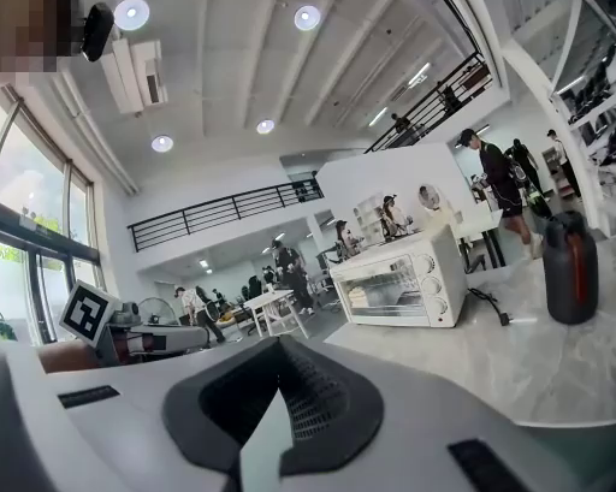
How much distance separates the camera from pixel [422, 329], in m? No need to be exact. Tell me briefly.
Along the camera's viewing axis, pixel [422, 329] is 0.50 metres out.

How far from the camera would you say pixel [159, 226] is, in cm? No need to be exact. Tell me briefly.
The range from the camera to pixel [159, 226] is 375 centimetres.

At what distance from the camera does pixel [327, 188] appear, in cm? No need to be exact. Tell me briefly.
In camera coordinates, pixel [327, 188] has a depth of 551 centimetres.

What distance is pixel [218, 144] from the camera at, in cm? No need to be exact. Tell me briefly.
Pixel [218, 144] sits 472 centimetres from the camera.

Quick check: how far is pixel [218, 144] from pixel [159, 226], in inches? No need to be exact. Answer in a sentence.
The actual distance between pixel [218, 144] and pixel [159, 226] is close to 119 inches.

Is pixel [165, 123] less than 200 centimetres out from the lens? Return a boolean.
False

